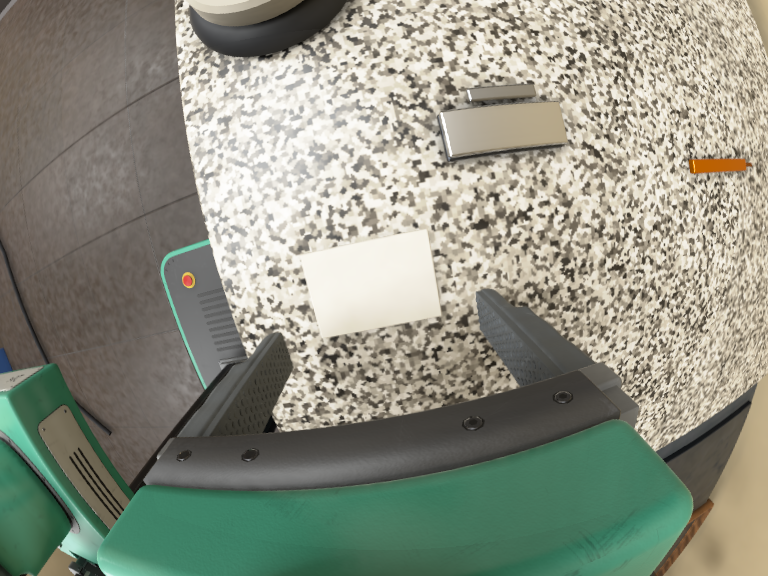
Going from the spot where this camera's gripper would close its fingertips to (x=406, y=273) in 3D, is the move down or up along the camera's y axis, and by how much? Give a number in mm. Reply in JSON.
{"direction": "up", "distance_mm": 35}

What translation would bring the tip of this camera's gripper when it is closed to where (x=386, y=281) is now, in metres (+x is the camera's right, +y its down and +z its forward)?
(0.003, -0.029, 0.047)

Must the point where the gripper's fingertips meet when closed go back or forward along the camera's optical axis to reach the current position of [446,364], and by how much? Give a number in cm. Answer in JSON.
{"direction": "forward", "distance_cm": 6.7}

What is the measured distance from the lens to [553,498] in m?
0.04

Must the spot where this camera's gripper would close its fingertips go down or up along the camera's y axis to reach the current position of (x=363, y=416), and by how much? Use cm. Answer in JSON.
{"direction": "down", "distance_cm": 8.2}

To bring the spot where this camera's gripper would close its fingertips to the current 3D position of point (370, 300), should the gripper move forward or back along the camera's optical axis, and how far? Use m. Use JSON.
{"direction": "forward", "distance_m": 0.050}

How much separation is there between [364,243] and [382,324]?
2.35 inches

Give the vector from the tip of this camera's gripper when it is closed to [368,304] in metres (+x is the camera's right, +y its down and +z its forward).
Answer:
(-0.009, -0.013, 0.051)

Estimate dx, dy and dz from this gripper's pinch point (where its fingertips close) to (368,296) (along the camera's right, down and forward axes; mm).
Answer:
(-9, -19, 49)

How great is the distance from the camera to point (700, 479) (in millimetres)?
331

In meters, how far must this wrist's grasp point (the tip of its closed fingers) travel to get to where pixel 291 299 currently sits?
0.09

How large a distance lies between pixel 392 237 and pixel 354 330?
72mm

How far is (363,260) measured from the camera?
227 mm

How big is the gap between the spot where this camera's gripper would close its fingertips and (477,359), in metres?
0.10

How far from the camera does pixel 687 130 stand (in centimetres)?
19.6

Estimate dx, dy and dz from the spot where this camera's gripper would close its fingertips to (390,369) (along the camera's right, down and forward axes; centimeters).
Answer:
(0.7, 3.8, 6.7)

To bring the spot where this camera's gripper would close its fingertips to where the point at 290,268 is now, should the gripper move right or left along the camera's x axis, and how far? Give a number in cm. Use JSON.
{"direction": "left", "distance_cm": 6.5}

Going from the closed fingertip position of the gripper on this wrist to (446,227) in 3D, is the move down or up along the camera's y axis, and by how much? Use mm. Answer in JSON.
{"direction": "up", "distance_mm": 66}

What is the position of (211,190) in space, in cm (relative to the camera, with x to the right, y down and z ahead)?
(-12.6, -7.1, 21.4)

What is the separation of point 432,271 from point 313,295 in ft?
0.28
